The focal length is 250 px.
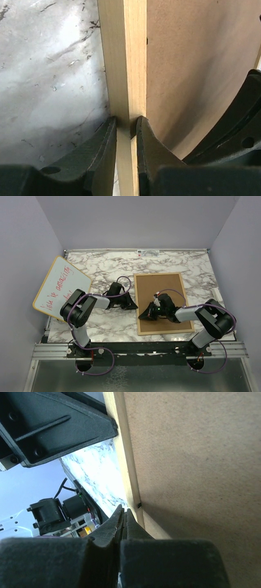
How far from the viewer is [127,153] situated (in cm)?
16.3

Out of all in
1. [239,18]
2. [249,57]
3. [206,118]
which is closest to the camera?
[239,18]

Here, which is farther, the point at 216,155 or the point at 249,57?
the point at 249,57

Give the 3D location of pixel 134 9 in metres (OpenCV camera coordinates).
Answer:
(0.001, -0.037, 0.104)

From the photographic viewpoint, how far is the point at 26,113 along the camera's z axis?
101 millimetres

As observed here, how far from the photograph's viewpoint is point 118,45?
11.3 cm

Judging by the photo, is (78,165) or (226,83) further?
(226,83)

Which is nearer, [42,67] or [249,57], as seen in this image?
[42,67]

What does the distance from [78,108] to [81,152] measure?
0.04 m

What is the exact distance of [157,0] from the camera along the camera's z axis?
13.5 cm

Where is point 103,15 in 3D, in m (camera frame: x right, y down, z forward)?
(-0.012, -0.036, 0.108)

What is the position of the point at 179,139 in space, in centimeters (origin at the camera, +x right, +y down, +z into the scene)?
(5.2, 4.4, 26.5)

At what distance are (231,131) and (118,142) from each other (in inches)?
3.63

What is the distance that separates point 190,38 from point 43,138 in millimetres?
129

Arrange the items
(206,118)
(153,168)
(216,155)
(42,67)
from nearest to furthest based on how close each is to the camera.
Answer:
1. (153,168)
2. (42,67)
3. (216,155)
4. (206,118)

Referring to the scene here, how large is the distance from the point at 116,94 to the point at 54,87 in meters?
0.04

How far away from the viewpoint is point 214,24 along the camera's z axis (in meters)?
0.22

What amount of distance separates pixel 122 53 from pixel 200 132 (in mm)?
234

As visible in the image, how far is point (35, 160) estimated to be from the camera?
0.12 m

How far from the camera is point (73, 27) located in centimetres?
10.1

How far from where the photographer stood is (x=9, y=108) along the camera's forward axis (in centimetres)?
9.4

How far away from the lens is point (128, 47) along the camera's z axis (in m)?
0.11
